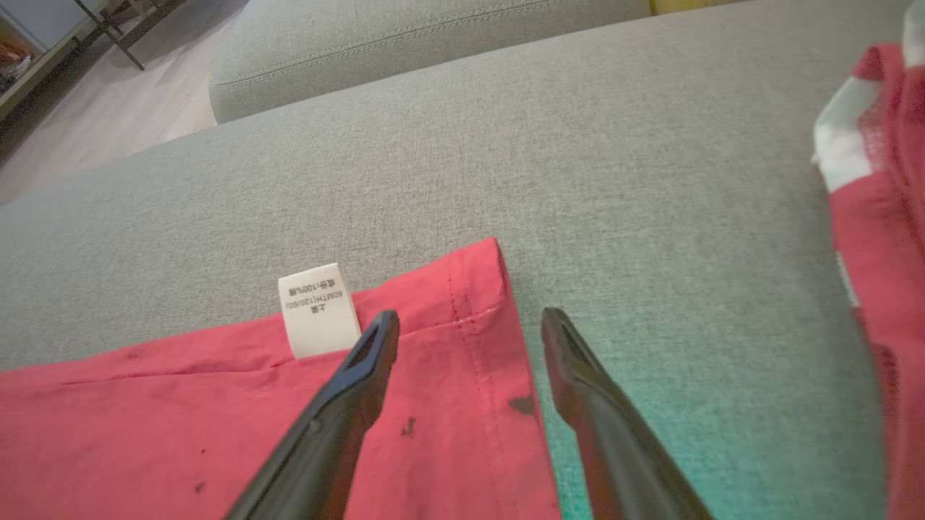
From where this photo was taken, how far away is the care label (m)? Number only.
0.144

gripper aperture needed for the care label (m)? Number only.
0.029

